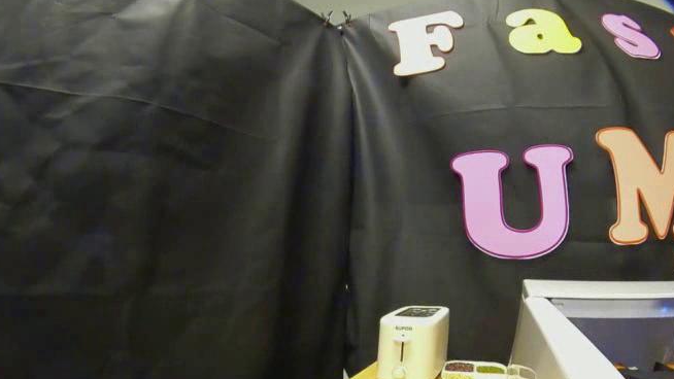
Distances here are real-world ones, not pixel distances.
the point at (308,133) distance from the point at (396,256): 438 mm.
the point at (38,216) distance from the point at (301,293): 579 mm.
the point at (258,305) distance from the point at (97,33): 699 mm.
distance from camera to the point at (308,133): 844 mm.
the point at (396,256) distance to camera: 872 mm.
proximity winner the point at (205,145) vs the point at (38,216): The point at (38,216).
